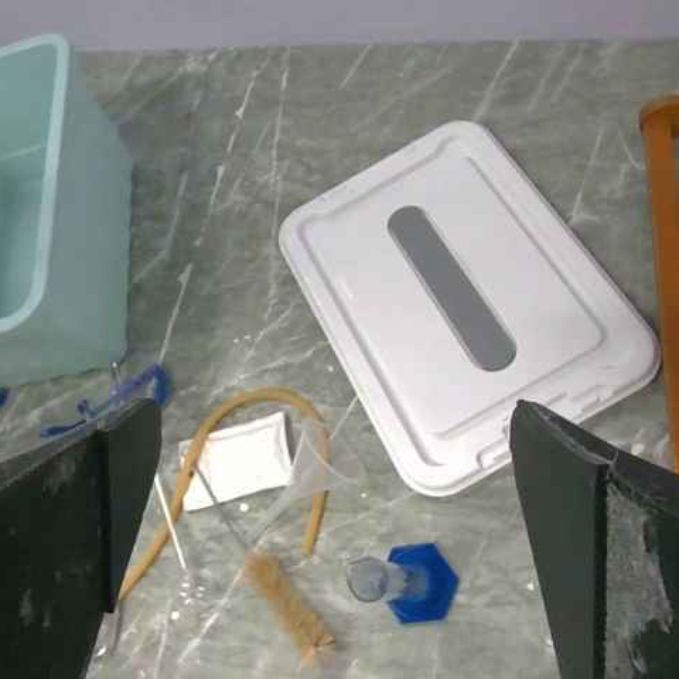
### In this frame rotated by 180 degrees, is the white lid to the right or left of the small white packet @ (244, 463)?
left

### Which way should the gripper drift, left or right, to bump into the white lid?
right

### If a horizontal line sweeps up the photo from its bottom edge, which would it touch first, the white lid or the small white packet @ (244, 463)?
the small white packet

